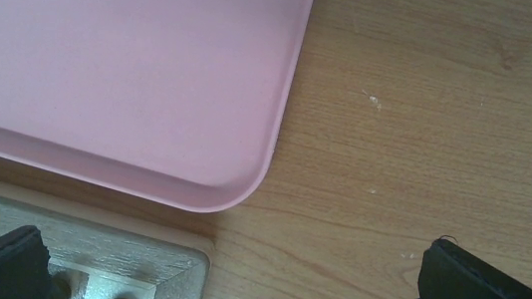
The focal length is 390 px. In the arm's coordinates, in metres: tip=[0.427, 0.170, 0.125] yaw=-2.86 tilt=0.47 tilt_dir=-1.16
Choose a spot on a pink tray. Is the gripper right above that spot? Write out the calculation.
Pink tray: at (109, 28)
Where the gripper would land: (250, 190)
Offset right in the picture ≈ -0.078 m
Offset up in the picture ≈ 0.084 m
Picture right, in the arm's axes = (cos(yaw), sin(yaw)) = (cos(-2.86), sin(-2.86)) = (-0.961, -0.278)
Picture up, in the arm's axes = (-sin(yaw), cos(yaw)) = (0.278, -0.961)
Move = offset right × picture right + offset up × picture up = -0.078 × (-0.961, -0.278) + 0.084 × (0.278, -0.961) = (0.098, -0.059) m
New position = tip + move = (0.427, 0.170) + (0.098, -0.059) = (0.525, 0.111) m
Length of the move = √(0.098² + (-0.059)²) = 0.114 m
Lined up (within 0.02 m)? 0.114 ≥ 0.02, so no
